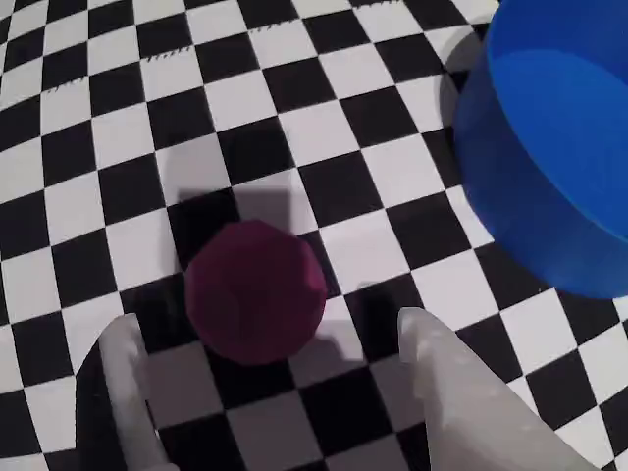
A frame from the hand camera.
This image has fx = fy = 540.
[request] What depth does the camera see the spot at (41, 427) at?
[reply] Approximately 120 mm.
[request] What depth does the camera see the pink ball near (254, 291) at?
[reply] Approximately 115 mm.
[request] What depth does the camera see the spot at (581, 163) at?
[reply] Approximately 170 mm.
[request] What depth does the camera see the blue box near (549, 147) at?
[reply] Approximately 170 mm.
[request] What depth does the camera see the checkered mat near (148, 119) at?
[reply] Approximately 160 mm.
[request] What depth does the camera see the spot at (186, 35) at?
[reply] Approximately 175 mm.
